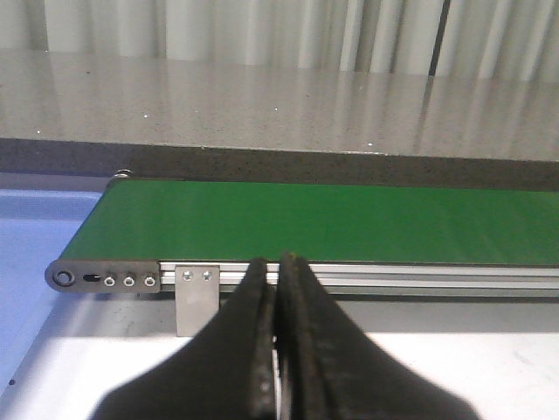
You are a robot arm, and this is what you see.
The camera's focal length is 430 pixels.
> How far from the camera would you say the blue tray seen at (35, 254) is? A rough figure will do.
44 cm
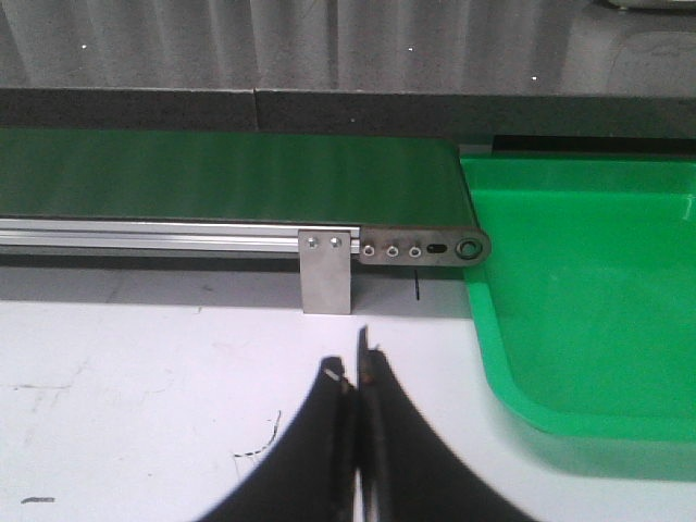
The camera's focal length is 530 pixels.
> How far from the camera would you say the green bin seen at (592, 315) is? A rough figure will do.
37 cm
